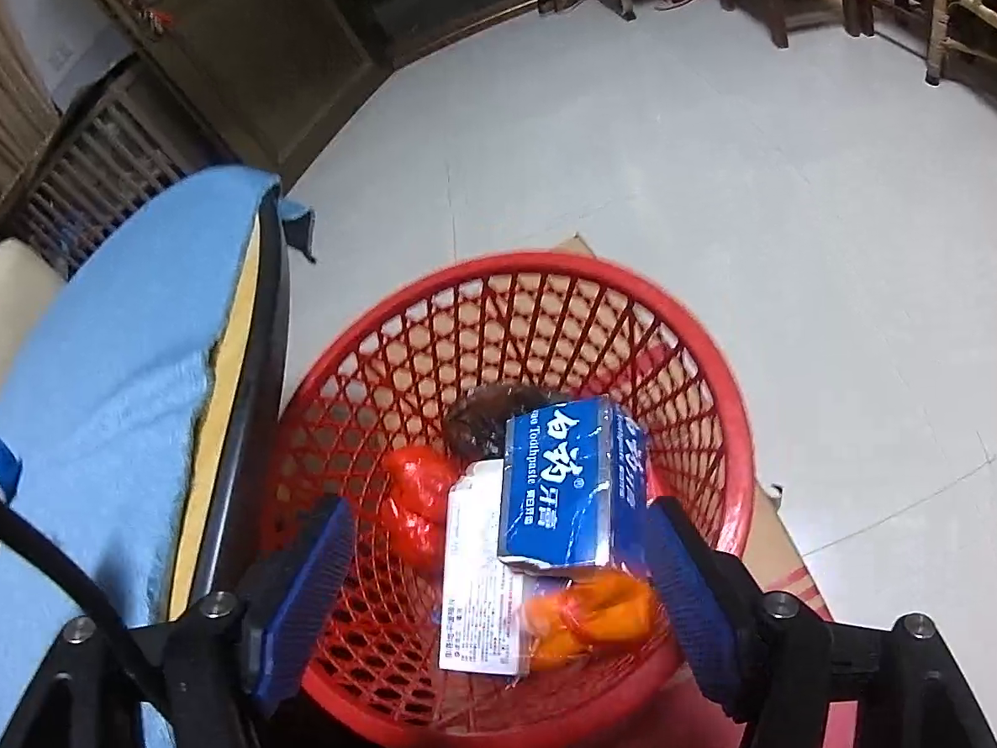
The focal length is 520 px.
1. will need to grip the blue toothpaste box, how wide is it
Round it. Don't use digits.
Seven centimetres
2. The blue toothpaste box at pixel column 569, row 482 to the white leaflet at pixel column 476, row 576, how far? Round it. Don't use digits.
Seven centimetres
